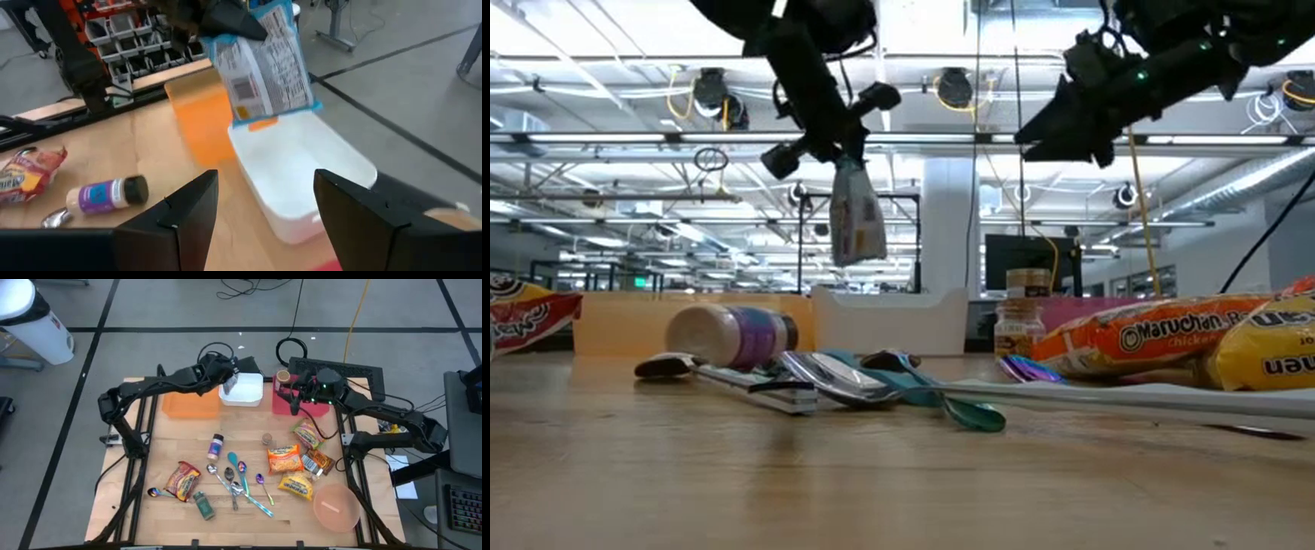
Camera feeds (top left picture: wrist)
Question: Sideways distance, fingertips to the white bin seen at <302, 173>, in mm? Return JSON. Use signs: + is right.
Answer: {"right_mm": 89}

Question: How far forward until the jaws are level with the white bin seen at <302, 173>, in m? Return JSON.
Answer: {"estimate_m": 0.260}

